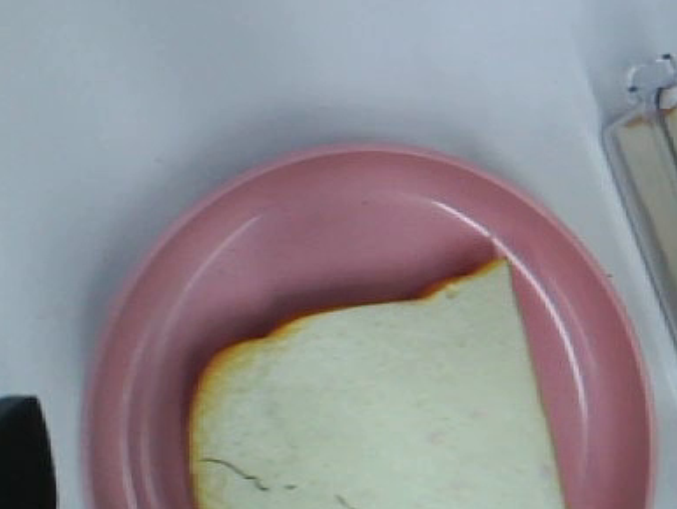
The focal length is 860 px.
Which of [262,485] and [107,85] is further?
[107,85]

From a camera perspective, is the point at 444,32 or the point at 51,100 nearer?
the point at 51,100

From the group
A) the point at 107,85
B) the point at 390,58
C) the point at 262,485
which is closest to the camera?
the point at 262,485

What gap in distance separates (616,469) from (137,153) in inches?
8.69

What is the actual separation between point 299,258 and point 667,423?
0.174 meters

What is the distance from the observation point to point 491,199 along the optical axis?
33.1cm

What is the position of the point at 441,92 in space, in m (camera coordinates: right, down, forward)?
(0.042, -0.067, 0.354)

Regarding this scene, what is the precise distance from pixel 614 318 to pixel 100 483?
19.4cm

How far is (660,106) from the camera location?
1.058ft

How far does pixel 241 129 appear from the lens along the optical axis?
335 mm

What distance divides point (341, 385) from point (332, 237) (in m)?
0.058

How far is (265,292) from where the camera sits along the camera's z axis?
32.6cm

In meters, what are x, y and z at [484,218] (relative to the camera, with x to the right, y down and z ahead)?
(0.058, -0.014, 0.338)

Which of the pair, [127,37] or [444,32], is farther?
[444,32]

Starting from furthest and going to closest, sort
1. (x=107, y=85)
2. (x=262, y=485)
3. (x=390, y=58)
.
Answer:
(x=390, y=58) > (x=107, y=85) > (x=262, y=485)

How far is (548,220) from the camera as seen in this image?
0.326 metres

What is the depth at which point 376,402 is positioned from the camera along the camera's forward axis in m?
0.312

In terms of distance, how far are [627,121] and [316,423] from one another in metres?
0.179

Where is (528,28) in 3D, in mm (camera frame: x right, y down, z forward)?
(82, -97, 365)

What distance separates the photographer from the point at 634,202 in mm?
366

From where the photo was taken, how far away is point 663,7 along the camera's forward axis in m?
0.381

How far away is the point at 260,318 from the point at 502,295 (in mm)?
92

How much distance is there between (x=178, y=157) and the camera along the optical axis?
32.9 centimetres
